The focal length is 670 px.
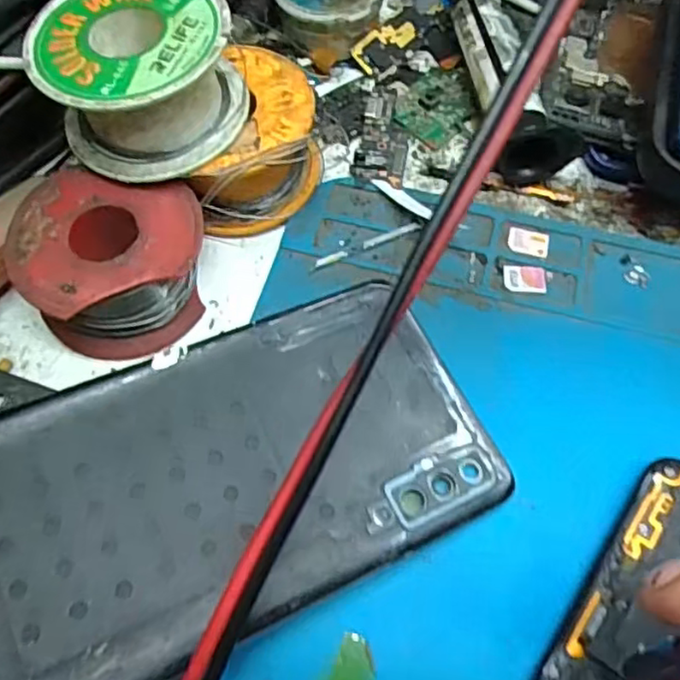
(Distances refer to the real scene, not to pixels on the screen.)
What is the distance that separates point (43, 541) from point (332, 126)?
0.506 ft

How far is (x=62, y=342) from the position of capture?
0.638 feet

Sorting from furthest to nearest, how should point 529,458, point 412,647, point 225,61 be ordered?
1. point 225,61
2. point 529,458
3. point 412,647

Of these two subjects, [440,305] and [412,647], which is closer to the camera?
[412,647]

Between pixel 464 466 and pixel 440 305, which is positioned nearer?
pixel 464 466

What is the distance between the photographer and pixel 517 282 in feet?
0.67

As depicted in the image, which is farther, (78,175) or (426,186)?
(426,186)

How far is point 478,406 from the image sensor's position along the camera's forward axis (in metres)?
0.19

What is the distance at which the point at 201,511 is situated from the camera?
160 millimetres

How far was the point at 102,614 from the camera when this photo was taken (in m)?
0.15

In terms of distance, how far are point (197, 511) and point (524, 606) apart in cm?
8.3

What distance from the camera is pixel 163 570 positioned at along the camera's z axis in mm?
153

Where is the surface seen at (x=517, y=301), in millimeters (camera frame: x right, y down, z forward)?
(54, -12, 201)

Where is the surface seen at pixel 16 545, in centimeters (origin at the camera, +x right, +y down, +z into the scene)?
(-7.2, 4.6, 15.0)

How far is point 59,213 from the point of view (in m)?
0.18

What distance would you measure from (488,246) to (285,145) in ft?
0.23

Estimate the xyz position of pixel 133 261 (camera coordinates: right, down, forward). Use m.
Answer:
(-0.055, -0.021, 0.177)

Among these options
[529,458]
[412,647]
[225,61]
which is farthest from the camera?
[225,61]

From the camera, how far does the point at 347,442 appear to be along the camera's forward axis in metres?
0.17

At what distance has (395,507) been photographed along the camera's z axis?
16.8cm

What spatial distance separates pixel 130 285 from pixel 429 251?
82mm

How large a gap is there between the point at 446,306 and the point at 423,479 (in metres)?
0.05

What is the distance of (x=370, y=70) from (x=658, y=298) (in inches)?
4.95
